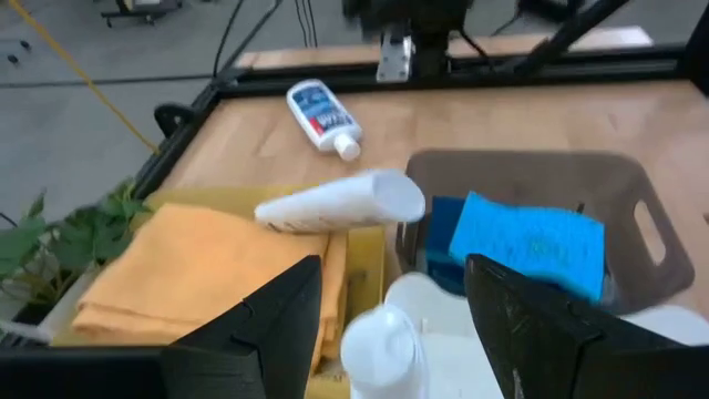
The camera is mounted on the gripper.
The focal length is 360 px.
the grey bin at x=620, y=190 left-right offset: right: 21.6 cm
the blue sponge at x=532, y=239 L/R: right
EE vertical move in image to aim at the white capped bottle at x=380, y=344: down
